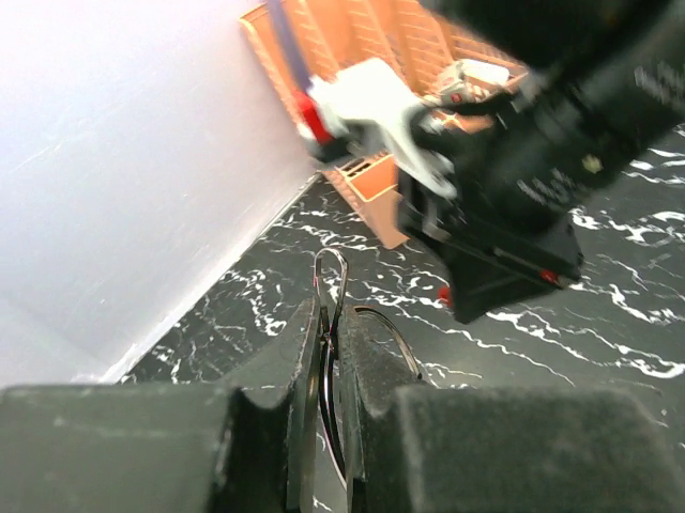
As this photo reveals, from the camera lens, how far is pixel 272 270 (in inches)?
25.02

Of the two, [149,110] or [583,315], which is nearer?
[583,315]

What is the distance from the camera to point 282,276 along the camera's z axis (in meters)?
0.616

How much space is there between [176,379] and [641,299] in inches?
21.36

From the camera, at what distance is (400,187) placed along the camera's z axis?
8.03 inches

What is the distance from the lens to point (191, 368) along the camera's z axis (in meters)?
0.564

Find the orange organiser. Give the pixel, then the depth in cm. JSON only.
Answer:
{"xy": [367, 30], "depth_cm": 63.9}

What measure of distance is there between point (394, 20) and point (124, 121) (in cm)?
45.7

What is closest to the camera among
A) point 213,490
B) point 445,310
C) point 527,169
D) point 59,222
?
point 213,490

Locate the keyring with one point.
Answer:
(332, 280)

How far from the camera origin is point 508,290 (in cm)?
23.7

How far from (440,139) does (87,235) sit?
0.539 m

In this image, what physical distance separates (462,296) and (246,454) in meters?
0.229

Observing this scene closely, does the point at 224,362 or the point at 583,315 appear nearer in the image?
the point at 583,315

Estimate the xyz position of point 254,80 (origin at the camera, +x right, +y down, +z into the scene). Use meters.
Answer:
(-0.128, -0.286, 0.667)

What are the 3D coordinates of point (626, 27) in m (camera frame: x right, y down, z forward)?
(0.099, -0.079, 0.141)

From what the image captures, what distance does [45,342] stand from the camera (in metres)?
0.562

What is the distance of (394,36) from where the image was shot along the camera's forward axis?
709 millimetres

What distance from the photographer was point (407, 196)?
20.1cm
